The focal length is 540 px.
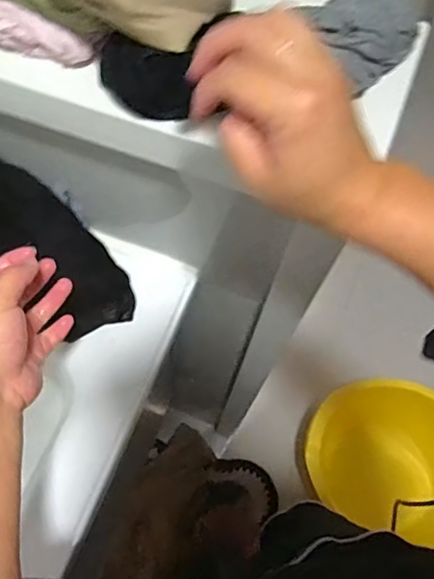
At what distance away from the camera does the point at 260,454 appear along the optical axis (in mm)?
1369

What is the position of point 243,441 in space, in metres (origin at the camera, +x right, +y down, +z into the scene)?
(0.063, 0.383, 1.375)

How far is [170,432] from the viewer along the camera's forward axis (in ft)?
4.375

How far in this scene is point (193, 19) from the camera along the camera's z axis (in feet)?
1.175

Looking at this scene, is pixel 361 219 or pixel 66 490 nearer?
pixel 361 219

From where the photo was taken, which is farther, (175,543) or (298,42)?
(175,543)

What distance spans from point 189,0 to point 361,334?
116.2 centimetres

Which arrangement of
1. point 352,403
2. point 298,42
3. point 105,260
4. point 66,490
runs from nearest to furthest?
point 298,42 < point 66,490 < point 105,260 < point 352,403

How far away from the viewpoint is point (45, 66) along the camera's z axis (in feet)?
1.415

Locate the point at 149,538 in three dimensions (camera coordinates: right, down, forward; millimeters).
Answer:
(-151, 552, 1183)

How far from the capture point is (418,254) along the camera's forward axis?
306 mm

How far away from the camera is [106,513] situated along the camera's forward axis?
3.800ft

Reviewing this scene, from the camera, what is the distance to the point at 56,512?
1.724 feet

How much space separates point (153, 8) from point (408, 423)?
1.255 m

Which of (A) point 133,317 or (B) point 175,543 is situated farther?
(B) point 175,543

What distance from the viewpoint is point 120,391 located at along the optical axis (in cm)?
58.2

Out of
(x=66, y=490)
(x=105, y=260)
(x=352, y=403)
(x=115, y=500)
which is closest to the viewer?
(x=66, y=490)

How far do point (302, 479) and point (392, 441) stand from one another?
25.1cm

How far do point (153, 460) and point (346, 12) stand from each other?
1082 millimetres

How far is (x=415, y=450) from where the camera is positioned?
138.3 cm

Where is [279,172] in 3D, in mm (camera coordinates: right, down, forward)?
(32, -62, 290)

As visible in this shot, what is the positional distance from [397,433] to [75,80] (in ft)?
4.048

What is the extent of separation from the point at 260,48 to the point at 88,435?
0.425 meters
